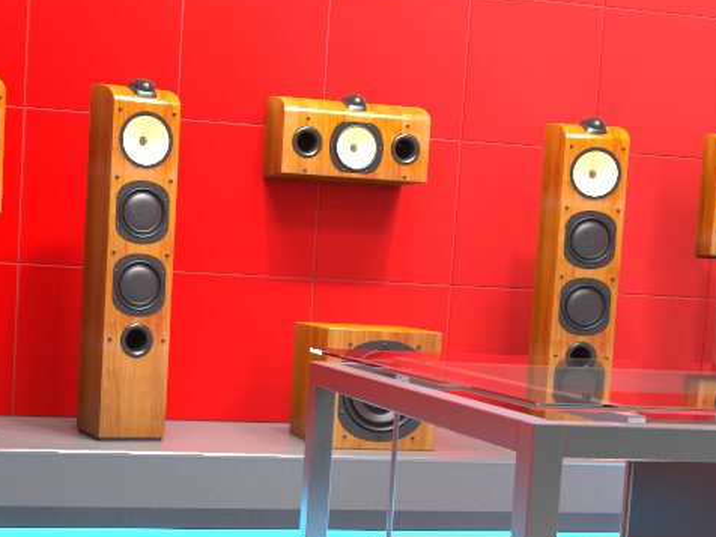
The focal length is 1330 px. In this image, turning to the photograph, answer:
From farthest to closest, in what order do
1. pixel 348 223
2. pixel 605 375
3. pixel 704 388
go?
pixel 348 223 → pixel 605 375 → pixel 704 388

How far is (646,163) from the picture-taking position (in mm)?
4969

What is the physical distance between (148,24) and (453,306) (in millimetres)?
1420

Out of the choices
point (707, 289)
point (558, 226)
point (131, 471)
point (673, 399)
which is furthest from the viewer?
point (707, 289)

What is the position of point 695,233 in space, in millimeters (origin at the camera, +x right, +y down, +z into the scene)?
(1214, -117, 5038)

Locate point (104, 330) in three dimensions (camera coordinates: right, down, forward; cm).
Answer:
(-73, 17, 378)

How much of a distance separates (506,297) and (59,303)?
158 centimetres

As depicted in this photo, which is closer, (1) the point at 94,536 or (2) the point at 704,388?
(2) the point at 704,388

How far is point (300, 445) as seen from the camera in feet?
13.1

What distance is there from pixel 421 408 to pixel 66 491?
2.57 metres

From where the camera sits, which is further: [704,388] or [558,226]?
[558,226]

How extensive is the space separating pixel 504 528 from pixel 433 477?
0.43 m

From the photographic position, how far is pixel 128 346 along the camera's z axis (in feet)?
13.3

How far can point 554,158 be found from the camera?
14.5 feet

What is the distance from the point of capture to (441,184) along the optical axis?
186 inches

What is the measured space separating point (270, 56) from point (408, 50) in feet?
1.60

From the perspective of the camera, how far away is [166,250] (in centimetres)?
387

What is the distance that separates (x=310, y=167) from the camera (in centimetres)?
433

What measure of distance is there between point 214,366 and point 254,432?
0.34 metres

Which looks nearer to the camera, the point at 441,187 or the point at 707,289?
the point at 441,187

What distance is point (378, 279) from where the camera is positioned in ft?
15.3

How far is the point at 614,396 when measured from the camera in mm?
1056

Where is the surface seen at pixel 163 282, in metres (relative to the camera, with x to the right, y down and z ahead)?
(-0.57, 0.04, 3.87)
